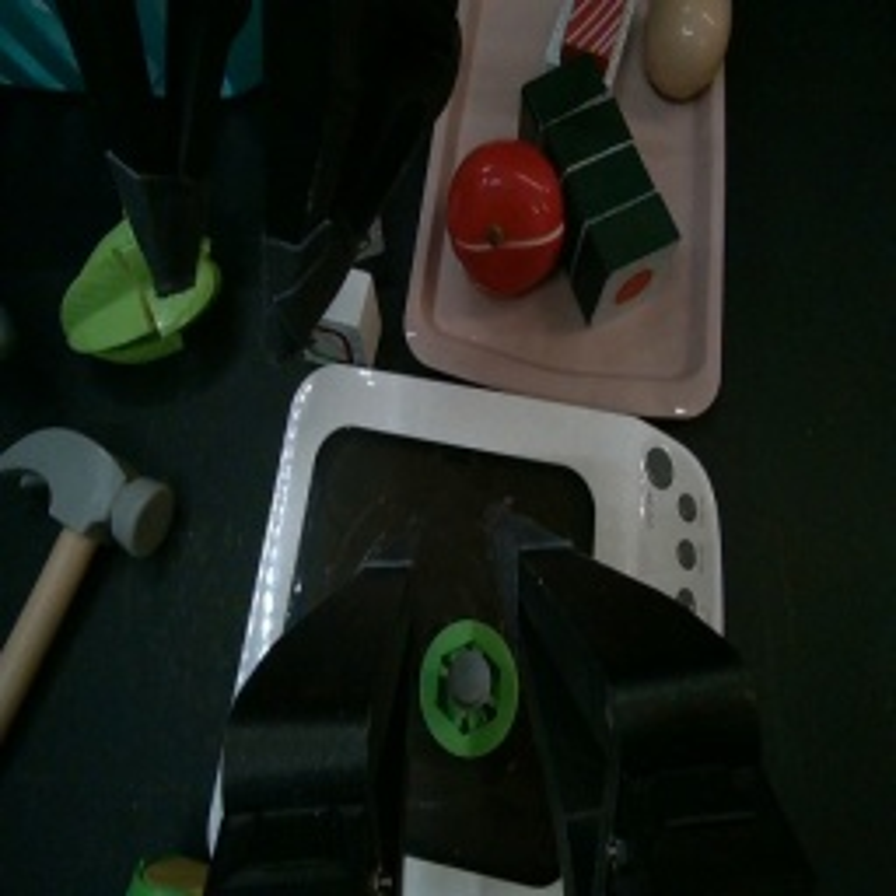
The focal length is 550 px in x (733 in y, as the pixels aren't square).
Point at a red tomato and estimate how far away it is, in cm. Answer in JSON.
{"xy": [509, 211], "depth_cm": 24.0}
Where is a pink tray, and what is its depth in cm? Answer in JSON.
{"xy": [698, 281], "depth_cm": 27.1}
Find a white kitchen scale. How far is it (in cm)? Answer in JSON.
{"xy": [666, 526], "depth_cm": 21.8}
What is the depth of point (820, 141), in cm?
29.2
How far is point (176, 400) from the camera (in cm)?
26.8
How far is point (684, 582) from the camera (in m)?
0.214
